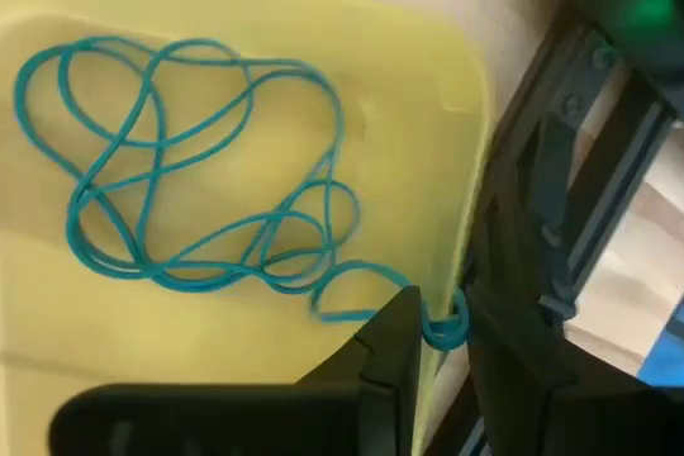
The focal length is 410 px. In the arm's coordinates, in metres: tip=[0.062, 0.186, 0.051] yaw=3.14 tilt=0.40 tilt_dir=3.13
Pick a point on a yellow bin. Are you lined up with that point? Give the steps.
Yellow bin: pixel (94, 329)
Spot straight below the gripper: (368, 224)
Offset right in the image ≈ -0.099 m
Offset up in the image ≈ -0.026 m
Image right, in the arm's axes = (cos(yaw), sin(yaw)) = (cos(3.14), sin(3.14)) = (-1.000, 0.002)
Image up, in the arm's axes = (-sin(yaw), cos(yaw)) = (-0.002, -1.000)
Move = offset right × image right + offset up × image up = -0.099 × (-1.000, 0.002) + (-0.026) × (-0.002, -1.000) = (0.099, 0.026) m
Goal = tip + move = (0.062, 0.186) + (0.099, 0.026) = (0.161, 0.212) m
Length of the move = √(0.099² + 0.026²) = 0.102 m
Lined up (within 0.02 m)? 0.102 ≥ 0.02, so no
